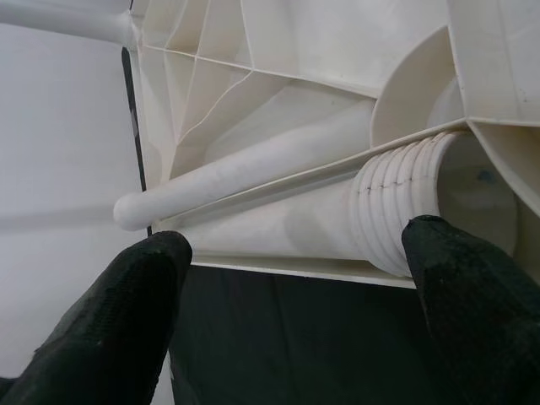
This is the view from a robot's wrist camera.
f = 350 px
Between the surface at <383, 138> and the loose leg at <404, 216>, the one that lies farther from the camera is the surface at <383, 138>.
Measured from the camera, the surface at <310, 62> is 0.190 meters away.
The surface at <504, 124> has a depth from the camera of 0.091 meters.
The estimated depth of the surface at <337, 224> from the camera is 0.133 meters.
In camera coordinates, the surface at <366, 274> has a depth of 0.123 meters.
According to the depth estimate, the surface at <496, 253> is 0.069 meters from the camera.
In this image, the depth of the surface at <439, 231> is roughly 0.084 meters.
